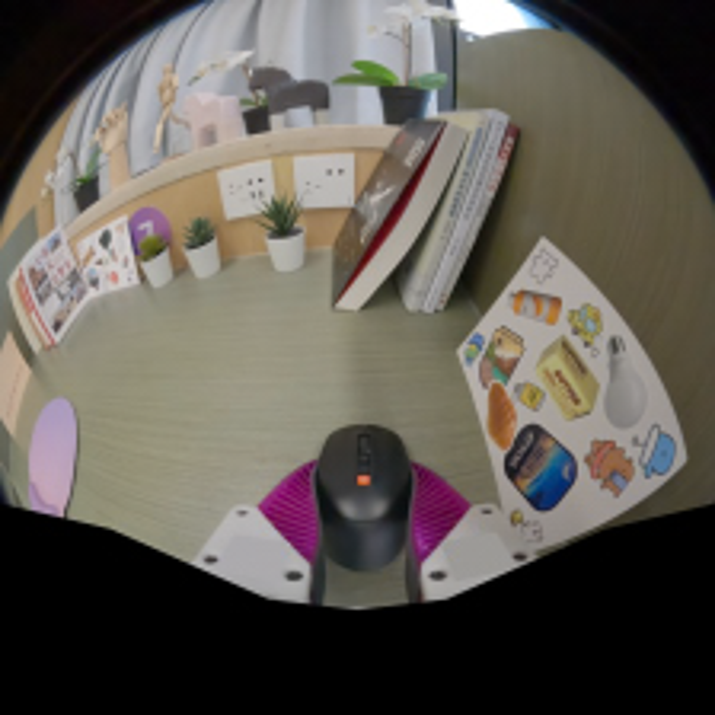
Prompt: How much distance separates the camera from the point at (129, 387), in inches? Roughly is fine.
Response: 10 inches

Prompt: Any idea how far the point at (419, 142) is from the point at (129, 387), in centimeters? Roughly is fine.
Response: 42 centimeters

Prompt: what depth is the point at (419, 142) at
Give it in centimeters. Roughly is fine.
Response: 21 centimeters

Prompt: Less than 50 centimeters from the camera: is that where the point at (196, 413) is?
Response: Yes

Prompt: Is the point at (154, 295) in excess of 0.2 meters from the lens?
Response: Yes

